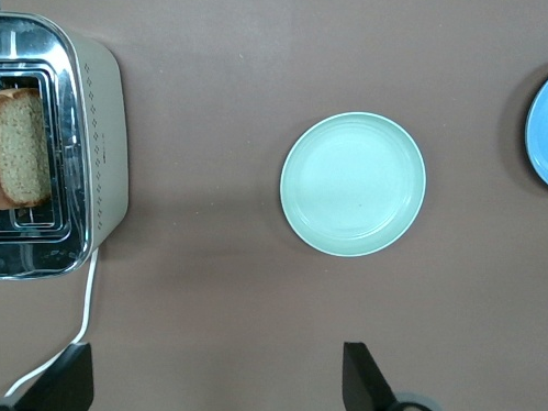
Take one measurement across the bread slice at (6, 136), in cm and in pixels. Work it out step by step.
Real span ≈ 10.0 cm
Endpoints: (2, 91), (14, 208)
Apparent span = √((14 - 2)² + (208 - 91)²) = 118 px
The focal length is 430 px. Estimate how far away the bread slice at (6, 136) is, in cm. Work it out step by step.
Distance = focal length × real span / apparent span = 430 × 10.0 / 118 = 36.4 cm
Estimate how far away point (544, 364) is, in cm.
67.0
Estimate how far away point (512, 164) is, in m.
0.60
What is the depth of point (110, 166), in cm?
46.7
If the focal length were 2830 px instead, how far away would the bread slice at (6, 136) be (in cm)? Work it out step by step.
Distance = focal length × real span / apparent span = 2830 × 10.0 / 118 = 239.8 cm
